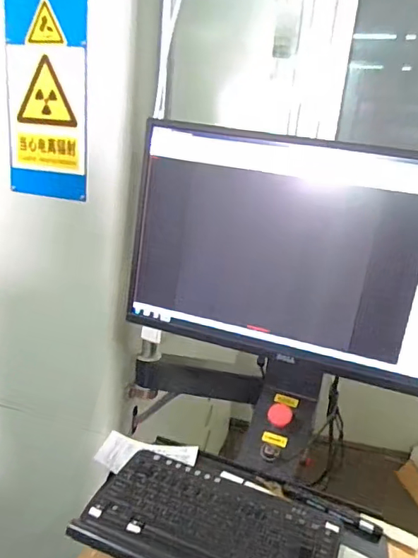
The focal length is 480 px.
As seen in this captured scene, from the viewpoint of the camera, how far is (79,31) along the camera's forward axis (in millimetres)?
792

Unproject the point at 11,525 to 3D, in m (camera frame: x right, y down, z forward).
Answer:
(-0.566, 0.706, 1.363)

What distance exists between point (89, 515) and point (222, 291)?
0.388 metres

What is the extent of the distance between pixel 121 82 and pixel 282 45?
115.1 cm

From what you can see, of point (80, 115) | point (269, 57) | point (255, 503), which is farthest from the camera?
point (269, 57)

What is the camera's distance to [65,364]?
140.2cm

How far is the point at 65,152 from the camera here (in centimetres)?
84.9

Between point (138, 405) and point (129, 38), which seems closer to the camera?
point (129, 38)

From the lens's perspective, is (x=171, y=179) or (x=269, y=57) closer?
(x=171, y=179)

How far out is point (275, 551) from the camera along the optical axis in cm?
58.7

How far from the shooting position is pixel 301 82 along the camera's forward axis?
180.9 centimetres

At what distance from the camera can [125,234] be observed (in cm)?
89.2

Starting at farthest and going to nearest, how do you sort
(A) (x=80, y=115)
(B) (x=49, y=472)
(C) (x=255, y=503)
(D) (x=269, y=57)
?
(D) (x=269, y=57) > (B) (x=49, y=472) > (A) (x=80, y=115) > (C) (x=255, y=503)

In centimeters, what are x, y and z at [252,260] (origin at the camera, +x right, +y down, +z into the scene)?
(7.2, -2.9, 80.6)

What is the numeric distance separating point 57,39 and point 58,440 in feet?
3.508

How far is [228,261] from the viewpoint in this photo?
0.805 meters

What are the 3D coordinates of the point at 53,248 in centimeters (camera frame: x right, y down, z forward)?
(-39.4, -7.7, 123.1)

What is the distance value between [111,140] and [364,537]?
715 mm

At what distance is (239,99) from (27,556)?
1.605 metres

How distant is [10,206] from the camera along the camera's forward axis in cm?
106.0

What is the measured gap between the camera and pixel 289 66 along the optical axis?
1803 millimetres

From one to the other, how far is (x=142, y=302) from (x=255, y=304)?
18.9cm

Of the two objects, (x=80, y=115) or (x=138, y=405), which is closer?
(x=80, y=115)
